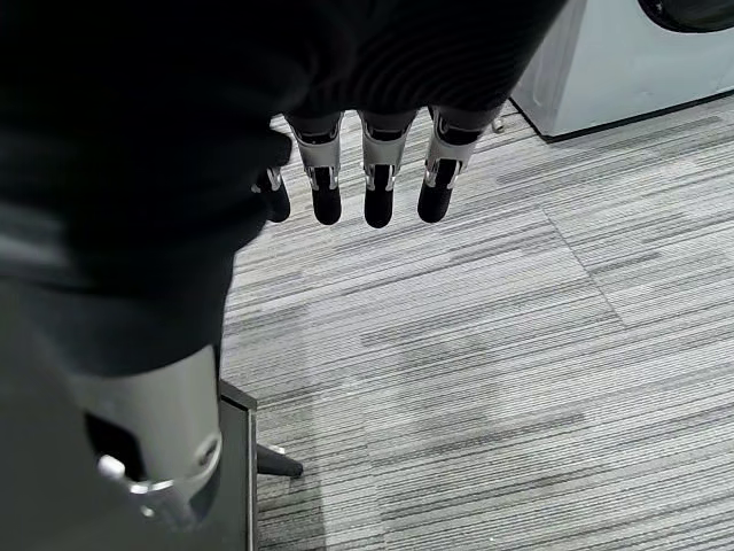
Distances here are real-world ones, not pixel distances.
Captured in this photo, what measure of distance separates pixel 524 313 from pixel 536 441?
0.218 metres

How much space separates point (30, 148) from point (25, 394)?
17.8 centimetres

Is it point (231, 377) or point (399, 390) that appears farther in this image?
point (231, 377)

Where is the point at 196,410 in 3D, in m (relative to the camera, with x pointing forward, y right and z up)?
(0.067, -0.028, -0.022)

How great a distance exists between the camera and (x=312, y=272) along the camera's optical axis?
0.800 m

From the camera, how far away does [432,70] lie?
71mm

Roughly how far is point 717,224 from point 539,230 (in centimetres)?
31.0

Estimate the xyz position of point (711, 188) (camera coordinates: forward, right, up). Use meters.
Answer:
(0.708, 0.723, 0.208)

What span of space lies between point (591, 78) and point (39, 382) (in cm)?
98.0

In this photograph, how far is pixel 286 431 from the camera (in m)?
0.626

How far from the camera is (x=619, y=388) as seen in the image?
21.91 inches

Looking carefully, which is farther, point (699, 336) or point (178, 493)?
point (699, 336)

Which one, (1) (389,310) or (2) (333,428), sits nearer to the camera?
(2) (333,428)

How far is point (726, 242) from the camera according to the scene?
0.646 meters

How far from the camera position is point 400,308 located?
708 millimetres

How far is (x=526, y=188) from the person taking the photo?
0.802 m

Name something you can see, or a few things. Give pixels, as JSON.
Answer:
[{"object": "grey striped floor", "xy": [515, 379]}]

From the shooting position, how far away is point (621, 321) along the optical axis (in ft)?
2.004
